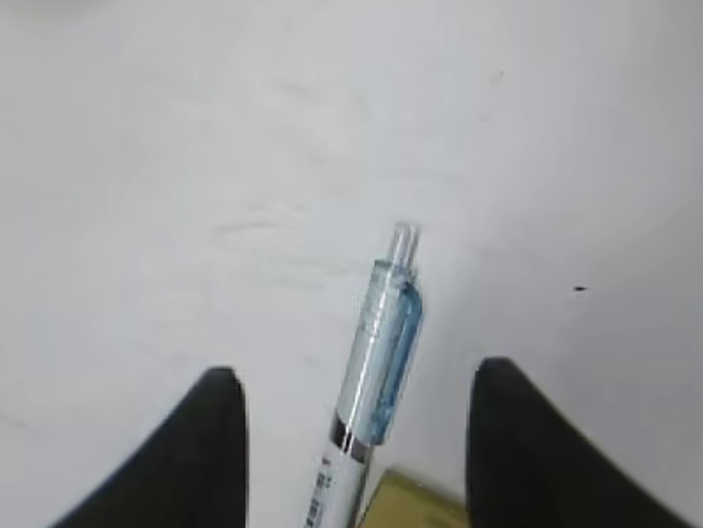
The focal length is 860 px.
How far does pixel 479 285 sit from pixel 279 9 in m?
0.085

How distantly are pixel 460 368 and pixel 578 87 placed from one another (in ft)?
0.245

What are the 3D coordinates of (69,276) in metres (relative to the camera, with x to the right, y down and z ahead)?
(-0.072, 0.003, 0.226)

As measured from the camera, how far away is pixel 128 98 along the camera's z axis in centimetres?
22.1

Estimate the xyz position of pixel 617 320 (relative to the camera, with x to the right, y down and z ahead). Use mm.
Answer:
(65, 14, 211)

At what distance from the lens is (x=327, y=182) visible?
0.217m

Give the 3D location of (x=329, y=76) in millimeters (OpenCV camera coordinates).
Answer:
(-5, -47, 215)

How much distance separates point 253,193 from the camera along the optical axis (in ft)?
0.718

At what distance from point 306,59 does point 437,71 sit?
0.107 feet

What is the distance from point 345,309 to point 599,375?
0.065 m

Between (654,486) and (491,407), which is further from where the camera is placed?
(654,486)

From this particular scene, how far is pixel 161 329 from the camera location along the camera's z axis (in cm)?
22.4

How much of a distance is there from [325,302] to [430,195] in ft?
0.123

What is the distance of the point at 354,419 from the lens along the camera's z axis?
21.9 cm

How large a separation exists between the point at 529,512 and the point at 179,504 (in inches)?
1.40

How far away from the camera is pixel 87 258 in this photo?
0.737ft

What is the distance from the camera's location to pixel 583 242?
0.211m

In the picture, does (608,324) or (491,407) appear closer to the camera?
(491,407)

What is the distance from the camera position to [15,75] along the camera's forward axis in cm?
22.4

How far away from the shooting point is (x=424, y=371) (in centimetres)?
21.7

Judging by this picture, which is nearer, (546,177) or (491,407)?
(491,407)
